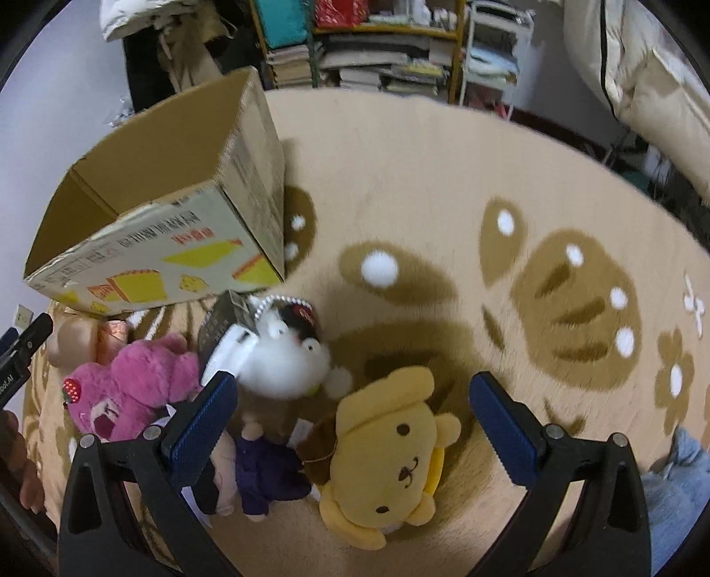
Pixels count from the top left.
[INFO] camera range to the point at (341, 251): 0.21 m
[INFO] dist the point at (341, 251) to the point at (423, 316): 0.08 m
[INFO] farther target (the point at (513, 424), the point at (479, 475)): the point at (479, 475)
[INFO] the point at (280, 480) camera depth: 0.13 m
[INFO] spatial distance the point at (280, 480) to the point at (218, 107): 0.28 m
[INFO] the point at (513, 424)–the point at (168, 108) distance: 0.30 m
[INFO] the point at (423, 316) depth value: 0.19 m
